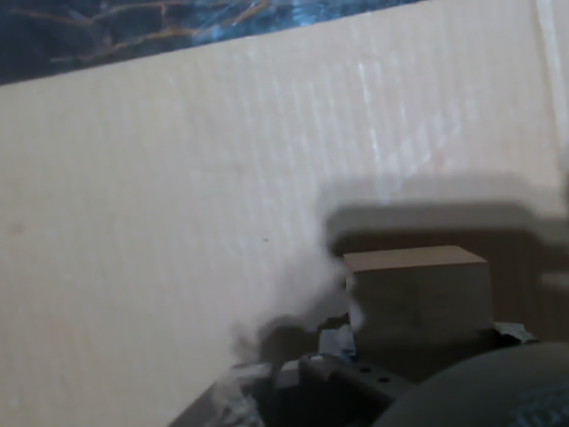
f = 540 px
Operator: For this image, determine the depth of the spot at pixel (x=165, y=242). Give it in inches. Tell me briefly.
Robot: The depth is 10.2 inches.
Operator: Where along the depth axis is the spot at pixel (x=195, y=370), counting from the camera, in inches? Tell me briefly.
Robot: 10.4 inches.
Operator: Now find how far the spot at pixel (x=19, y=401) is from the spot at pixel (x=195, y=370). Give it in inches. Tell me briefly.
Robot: 3.4 inches
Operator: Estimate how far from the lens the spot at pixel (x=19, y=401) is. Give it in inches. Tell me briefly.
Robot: The depth is 10.8 inches.
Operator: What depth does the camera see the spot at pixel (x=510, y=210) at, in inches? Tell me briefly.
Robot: It's about 9.6 inches away.
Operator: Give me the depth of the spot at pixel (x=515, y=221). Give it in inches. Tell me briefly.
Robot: Roughly 9.6 inches from the viewpoint.
